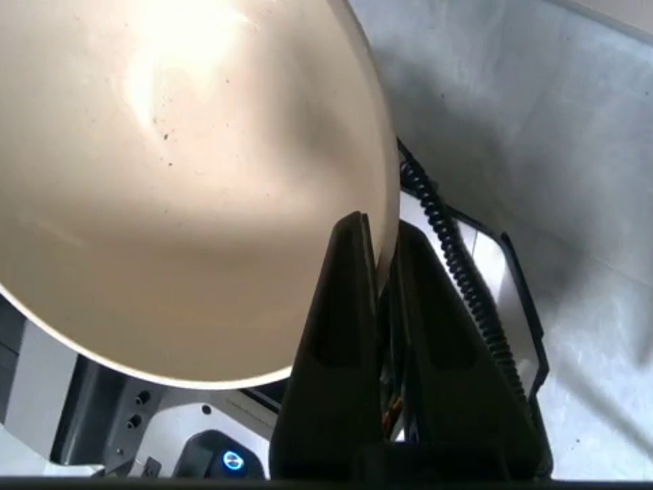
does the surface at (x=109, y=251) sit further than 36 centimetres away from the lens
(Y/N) N
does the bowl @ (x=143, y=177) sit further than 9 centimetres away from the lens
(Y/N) Y
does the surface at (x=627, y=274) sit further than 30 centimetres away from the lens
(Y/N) Y
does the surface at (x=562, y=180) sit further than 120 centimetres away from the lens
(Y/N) N
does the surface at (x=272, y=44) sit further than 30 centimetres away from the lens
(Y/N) N
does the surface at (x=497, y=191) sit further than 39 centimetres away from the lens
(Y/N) Y
